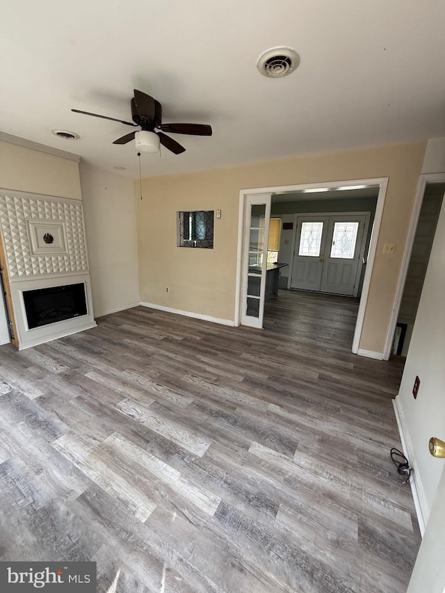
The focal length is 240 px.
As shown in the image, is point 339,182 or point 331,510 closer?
point 331,510

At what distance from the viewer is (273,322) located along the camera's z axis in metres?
4.26

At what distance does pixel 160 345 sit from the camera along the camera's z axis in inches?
128

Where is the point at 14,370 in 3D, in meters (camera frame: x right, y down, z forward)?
(-2.22, 0.79, 2.55)

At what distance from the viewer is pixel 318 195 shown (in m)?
5.64

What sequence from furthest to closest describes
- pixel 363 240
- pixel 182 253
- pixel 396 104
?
pixel 363 240 → pixel 182 253 → pixel 396 104

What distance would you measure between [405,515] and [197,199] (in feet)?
13.5

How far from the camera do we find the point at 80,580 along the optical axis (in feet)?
3.39

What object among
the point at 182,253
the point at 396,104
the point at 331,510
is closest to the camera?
the point at 331,510

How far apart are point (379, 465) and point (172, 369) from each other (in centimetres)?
197

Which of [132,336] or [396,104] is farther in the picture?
[132,336]

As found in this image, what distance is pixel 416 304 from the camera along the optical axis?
3635 mm

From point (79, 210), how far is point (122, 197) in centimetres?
109

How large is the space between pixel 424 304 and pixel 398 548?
5.35ft

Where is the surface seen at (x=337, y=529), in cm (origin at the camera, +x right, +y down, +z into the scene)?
(60, 122, 125)

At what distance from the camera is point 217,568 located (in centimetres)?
108

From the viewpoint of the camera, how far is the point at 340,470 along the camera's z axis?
5.15 ft

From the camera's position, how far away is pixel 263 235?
364cm

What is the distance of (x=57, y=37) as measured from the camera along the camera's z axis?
1370 millimetres

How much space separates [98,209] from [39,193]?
1.01 m

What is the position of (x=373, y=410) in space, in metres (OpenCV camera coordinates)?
(1.36, 1.03, 2.15)

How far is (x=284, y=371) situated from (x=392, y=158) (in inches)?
105

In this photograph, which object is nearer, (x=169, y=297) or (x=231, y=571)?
(x=231, y=571)
